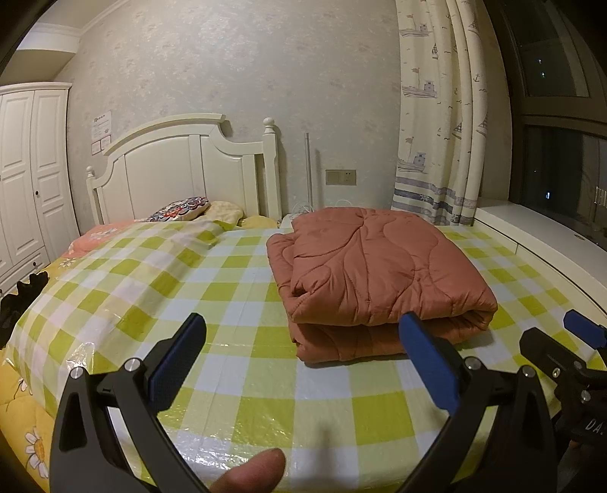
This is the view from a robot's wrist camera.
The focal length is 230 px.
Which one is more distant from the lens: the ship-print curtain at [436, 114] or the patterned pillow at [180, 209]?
patterned pillow

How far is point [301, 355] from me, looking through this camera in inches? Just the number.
8.8

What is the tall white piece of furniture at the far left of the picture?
It is a white wardrobe with panelled doors.

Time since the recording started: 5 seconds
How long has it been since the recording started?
It has been 5 seconds since the recording started.

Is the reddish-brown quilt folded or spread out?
The reddish-brown quilt is folded into a thick stack.

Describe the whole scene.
This is a bedroom with a white wooden headboard against a patterned grey wall, and a bed covered with a green and white checked sheet. A folded reddish-brown quilt sits on top, with a white wardrobe on the left and a curtained window on the right. Dark gripper jaws with blue pads reach in from the bottom of the view.

